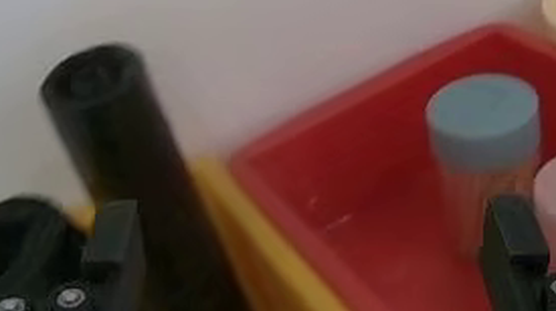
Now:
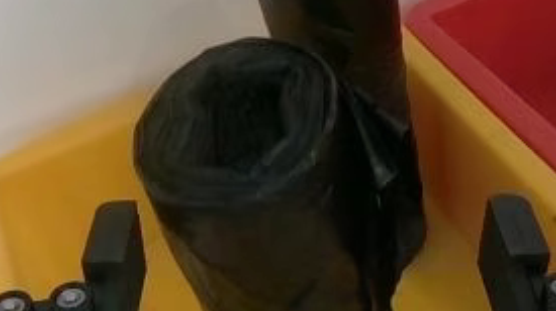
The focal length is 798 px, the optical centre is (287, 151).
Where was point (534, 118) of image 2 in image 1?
[310, 236]
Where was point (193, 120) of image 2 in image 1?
out of view
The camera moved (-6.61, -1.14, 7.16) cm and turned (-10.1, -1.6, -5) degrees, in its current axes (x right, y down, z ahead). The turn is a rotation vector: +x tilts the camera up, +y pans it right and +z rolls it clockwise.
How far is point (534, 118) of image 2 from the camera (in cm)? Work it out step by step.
Match in image 1: (310, 236)
Lens distortion: small
With the camera's turn undone = (310, 236) rotated by (10.1, 1.6, 5) degrees = (331, 98)
Disparity in x = 331 - 534 = -203 px
Pixels from centre = 331 - 287 = 44 px
Depth = (focal length × move right - pixels from centre × move ahead) / disparity = (798 × (-6.61) - 44 × 7.16) / (-203) = (-5274.78 - 315.04) / (-203) = -5589.82 / (-203) = 27.5 cm
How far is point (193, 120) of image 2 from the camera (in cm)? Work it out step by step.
Match in image 1: out of view, so can't triangulate
Depth by eye ≈ 15.6 cm
